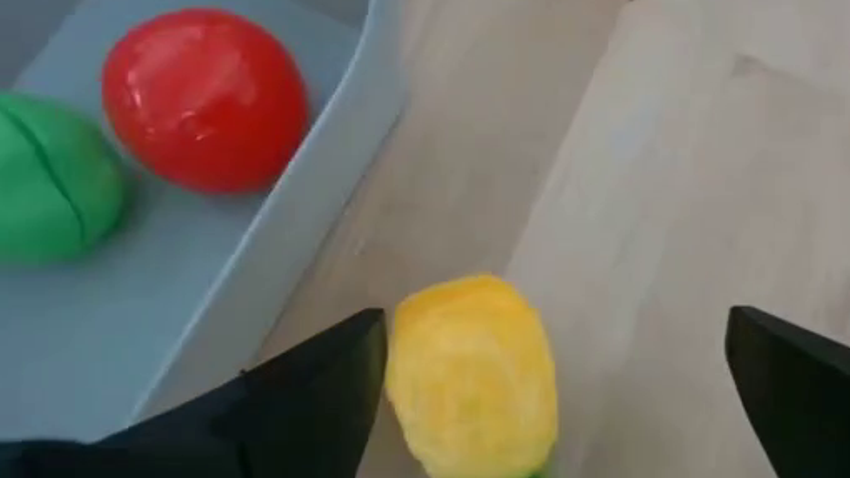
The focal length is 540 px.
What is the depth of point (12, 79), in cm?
18.7
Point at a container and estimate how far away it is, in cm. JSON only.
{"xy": [110, 333], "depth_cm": 17.2}
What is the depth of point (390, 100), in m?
0.177
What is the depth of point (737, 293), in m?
0.186
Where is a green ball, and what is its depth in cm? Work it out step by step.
Pixel: (47, 187)
Edges: (46, 100), (46, 260)
Span in the image = 260 − 100 = 160 px
True span ≈ 4.6 cm
Depth = focal length × true span ÷ span in the image = 540 × 4.6 ÷ 160 = 15.5 cm
